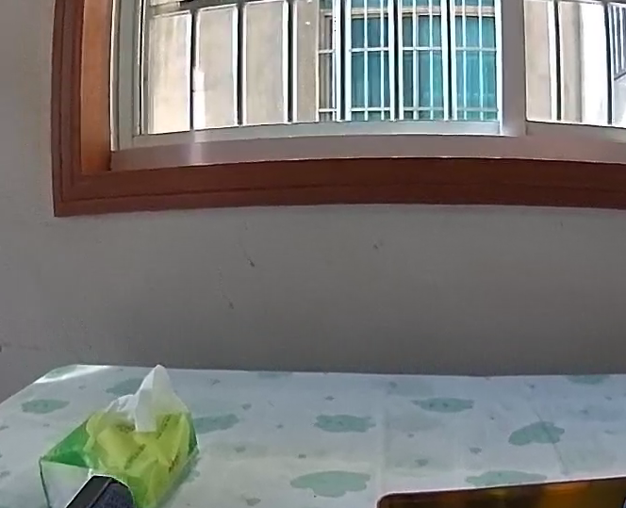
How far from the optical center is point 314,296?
2.845ft

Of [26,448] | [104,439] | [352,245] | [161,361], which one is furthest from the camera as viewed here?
[161,361]

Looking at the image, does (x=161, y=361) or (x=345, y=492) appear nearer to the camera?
(x=345, y=492)

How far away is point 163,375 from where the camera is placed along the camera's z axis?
0.493m

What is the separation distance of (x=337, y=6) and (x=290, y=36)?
10.5 cm

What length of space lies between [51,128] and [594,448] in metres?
0.943

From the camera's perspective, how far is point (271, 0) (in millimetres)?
1050

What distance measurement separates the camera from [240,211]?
0.877 m

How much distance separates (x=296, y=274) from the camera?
87.0 centimetres

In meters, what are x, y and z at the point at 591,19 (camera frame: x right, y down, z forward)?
(0.501, -0.451, 0.928)

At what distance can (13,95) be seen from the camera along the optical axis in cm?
93.7

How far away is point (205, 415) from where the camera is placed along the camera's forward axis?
0.635m

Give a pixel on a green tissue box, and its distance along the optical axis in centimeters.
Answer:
[121, 452], 43.4 centimeters

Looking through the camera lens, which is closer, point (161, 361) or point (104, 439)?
point (104, 439)

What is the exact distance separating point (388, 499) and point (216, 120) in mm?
881

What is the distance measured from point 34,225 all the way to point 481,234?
758 mm

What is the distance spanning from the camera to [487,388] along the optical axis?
2.214ft

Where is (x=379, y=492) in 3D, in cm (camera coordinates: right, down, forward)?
(5.4, 20.3, 46.2)
